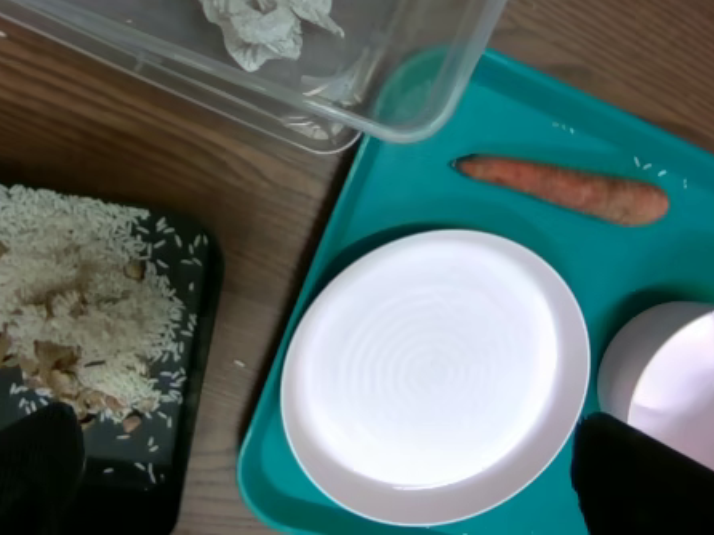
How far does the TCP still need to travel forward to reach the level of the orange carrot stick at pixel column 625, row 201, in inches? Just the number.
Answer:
7.8
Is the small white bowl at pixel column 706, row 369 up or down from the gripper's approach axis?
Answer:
down
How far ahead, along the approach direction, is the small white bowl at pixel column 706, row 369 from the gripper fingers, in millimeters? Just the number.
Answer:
203
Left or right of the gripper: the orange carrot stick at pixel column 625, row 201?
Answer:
right
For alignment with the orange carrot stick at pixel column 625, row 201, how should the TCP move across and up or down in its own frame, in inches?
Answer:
right by 6.5 / down by 1.2
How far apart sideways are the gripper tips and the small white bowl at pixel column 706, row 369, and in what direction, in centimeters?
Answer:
right by 25.2
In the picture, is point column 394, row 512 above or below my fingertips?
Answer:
below
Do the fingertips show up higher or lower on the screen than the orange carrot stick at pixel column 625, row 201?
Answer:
lower
